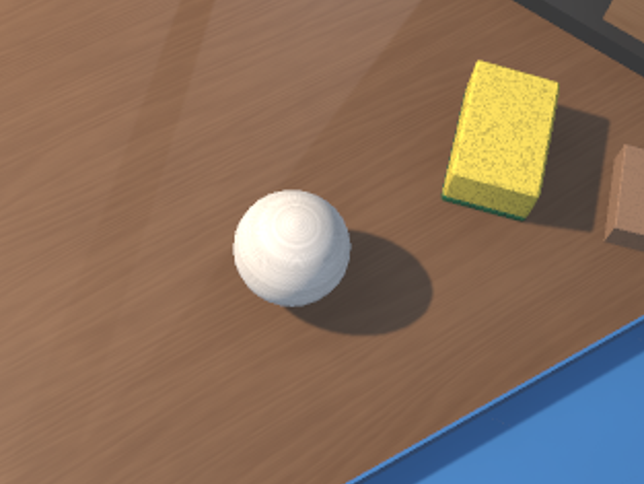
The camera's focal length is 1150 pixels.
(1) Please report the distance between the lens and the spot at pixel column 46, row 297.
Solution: 67.6 cm
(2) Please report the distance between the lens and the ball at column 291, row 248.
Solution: 63.3 cm
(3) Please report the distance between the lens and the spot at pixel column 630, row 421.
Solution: 67.4 cm
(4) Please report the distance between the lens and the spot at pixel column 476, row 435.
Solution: 66.2 cm
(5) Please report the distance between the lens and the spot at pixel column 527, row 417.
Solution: 66.9 cm
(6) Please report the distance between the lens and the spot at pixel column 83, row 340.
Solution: 66.7 cm
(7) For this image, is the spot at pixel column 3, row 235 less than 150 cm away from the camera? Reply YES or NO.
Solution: YES
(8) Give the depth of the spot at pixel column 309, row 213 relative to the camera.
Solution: 64.1 cm
